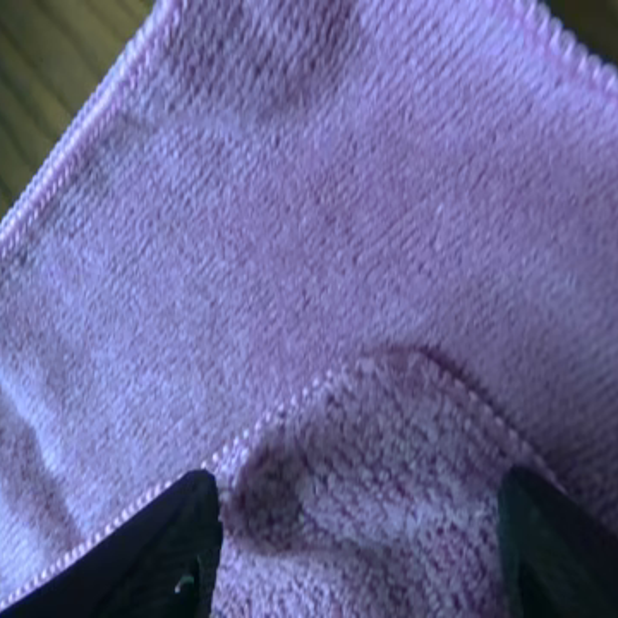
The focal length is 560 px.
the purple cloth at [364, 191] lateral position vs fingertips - 0.002 meters to the right
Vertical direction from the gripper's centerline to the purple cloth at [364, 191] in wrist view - up
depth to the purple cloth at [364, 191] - 0.112 meters
